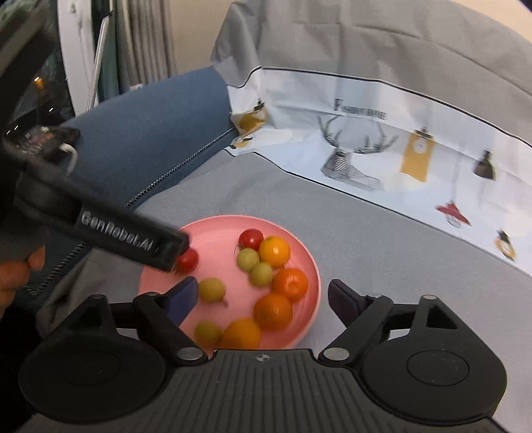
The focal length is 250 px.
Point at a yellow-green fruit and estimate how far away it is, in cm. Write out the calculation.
Pixel: (211, 287)
Opposite edges: (212, 277), (212, 302)
Span in the image = 302 − 277 = 25 px
Actual span ≈ 2.7 cm
Depth = focal length × actual span / span in the image = 250 × 2.7 / 25 = 27.0 cm
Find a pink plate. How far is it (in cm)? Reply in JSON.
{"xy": [215, 235], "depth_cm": 32.8}
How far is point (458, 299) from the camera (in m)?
0.252
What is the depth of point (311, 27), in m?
0.423
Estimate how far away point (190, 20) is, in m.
0.685
